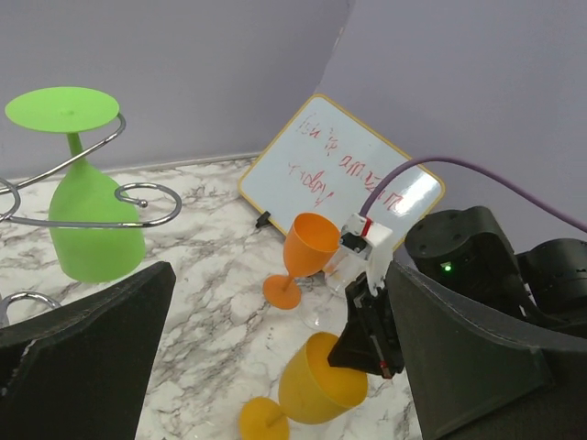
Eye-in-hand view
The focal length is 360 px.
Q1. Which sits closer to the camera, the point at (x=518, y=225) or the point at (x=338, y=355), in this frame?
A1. The point at (x=338, y=355).

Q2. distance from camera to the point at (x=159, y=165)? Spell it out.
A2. Seventy-nine centimetres.

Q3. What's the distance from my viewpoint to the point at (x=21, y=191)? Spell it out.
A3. Sixty-one centimetres.

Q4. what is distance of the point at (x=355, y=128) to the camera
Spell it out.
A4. Seventy-four centimetres.

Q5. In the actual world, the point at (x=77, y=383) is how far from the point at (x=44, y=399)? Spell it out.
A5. One centimetre.

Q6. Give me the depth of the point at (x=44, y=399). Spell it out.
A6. Seven centimetres.

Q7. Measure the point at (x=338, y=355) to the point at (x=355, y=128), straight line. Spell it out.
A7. Forty-nine centimetres.

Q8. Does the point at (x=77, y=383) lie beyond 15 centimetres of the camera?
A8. No.

